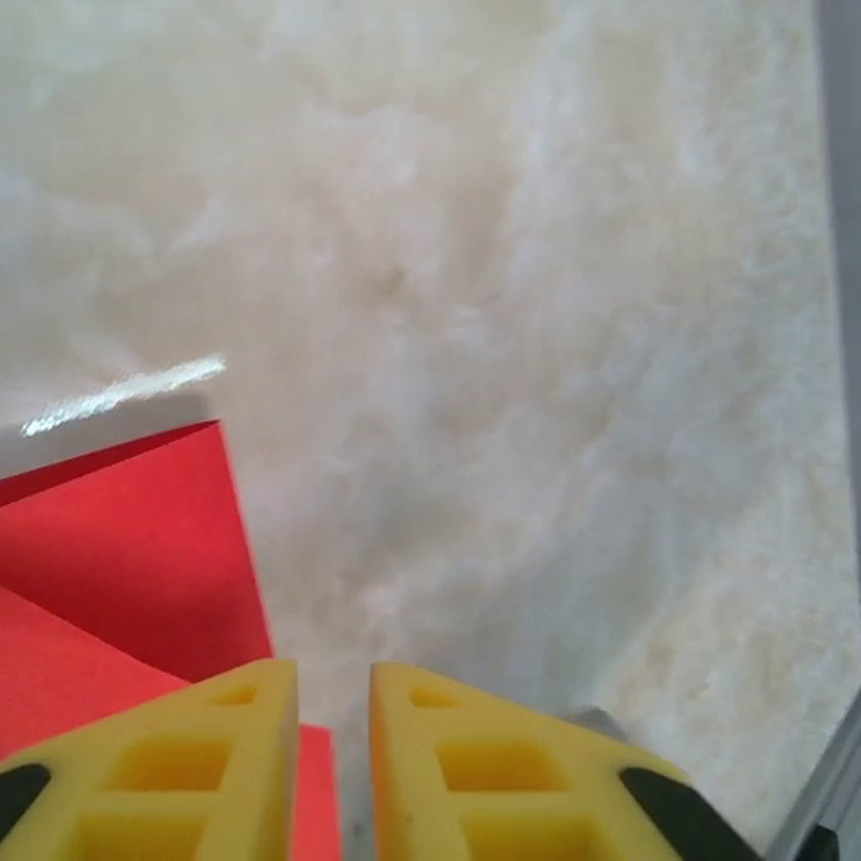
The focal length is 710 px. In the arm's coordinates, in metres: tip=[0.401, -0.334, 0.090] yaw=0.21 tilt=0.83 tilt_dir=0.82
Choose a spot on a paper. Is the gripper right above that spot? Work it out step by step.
Paper: pixel (36, 592)
Where the gripper would land: (113, 597)
Offset right in the image ≈ -0.016 m
Offset up in the image ≈ 0.003 m
Image right, in the arm's axes = (cos(yaw), sin(yaw)) = (cos(0.21), sin(0.21)) = (0.978, 0.208)
Image up, in the arm's axes = (-sin(yaw), cos(yaw)) = (-0.208, 0.978)
Move = offset right × image right + offset up × image up = -0.016 × (0.978, 0.208) + 0.003 × (-0.208, 0.978) = (-0.016, 0.000) m
New position = tip + move = (0.401, -0.334) + (-0.016, 0.000) = (0.385, -0.334) m
Length of the move = √((-0.016)² + 0.000²) = 0.016 m
Lined up (within 0.02 m)? 0.016 < 0.02, so yes
